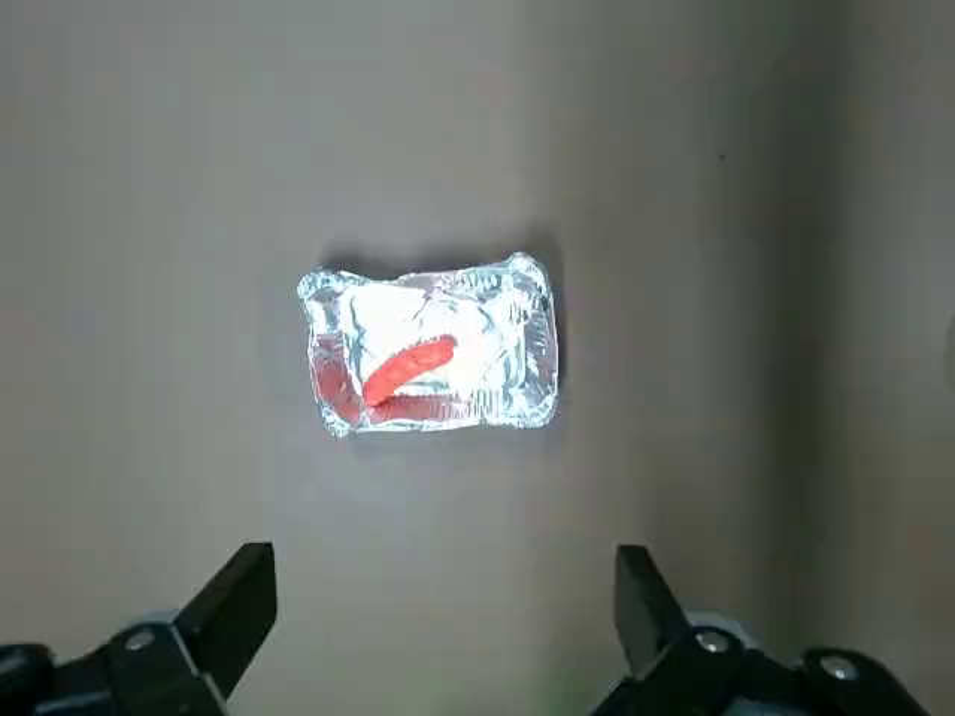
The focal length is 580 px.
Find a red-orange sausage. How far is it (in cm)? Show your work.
Pixel: (426, 357)
Endpoints: (363, 393), (454, 338)
Size in the image = sqrt((454 - 363)^2 + (393 - 338)^2) = 106 px
True size ≈ 10.2 cm
Depth = focal length * true size / size in the image = 580 * 10.2 / 106 = 55.8 cm
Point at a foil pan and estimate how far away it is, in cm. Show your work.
Pixel: (493, 309)
Endpoints: (307, 355), (556, 338)
Size in the image = sqrt((556 - 307)^2 + (355 - 338)^2) = 250 px
True size ≈ 23.1 cm
Depth = focal length * true size / size in the image = 580 * 23.1 / 250 = 53.6 cm
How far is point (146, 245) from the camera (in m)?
0.550
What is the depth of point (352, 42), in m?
0.512
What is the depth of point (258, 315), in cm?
56.2
